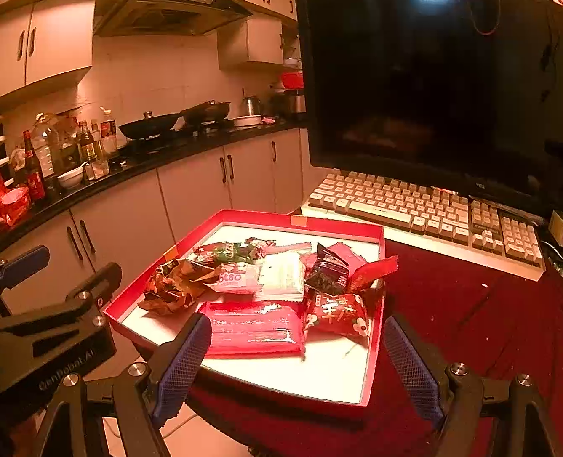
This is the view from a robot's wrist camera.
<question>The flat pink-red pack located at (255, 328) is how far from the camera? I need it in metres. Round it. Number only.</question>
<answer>0.21</answer>
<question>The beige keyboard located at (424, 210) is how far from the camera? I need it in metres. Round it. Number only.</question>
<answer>0.39</answer>
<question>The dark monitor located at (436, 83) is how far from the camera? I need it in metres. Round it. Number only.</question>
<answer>0.34</answer>
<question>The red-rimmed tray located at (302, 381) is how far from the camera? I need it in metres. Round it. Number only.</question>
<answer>0.18</answer>
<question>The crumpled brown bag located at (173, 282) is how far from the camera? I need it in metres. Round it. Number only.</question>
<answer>0.25</answer>
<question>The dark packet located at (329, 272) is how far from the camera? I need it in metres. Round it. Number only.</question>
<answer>0.25</answer>
